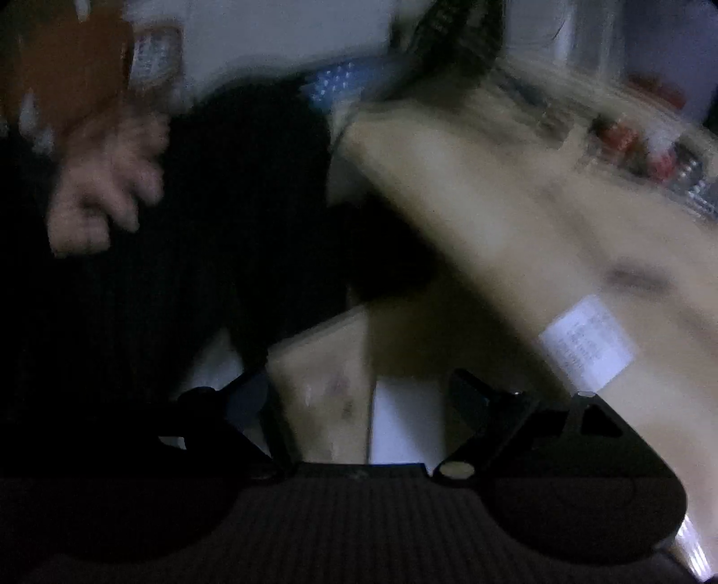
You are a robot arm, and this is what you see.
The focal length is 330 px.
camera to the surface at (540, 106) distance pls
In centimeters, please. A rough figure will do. Roughly 39 centimeters.
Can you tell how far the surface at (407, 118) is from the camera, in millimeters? The surface at (407, 118) sits about 374 millimeters away.
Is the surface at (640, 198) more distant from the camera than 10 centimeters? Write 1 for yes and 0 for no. 1
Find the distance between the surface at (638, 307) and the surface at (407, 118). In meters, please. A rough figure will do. They're about 0.33 meters apart.
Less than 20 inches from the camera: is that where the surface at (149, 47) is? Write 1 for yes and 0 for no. 0
